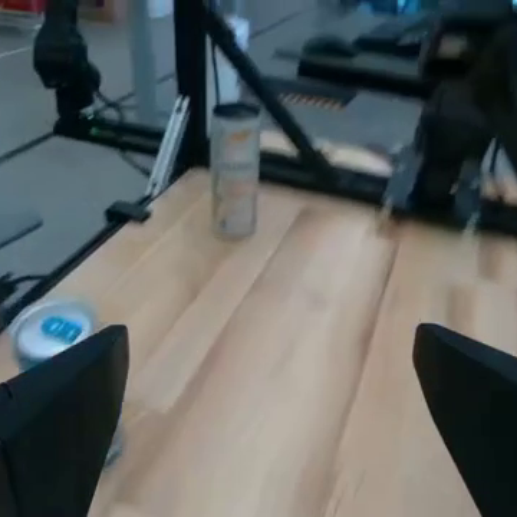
how long is the can at pixel column 234, row 117 actually, not in the image
Answer: 16.0 centimeters
Any idea how wide the can at pixel column 234, row 117 is?
Answer: 5.3 centimeters
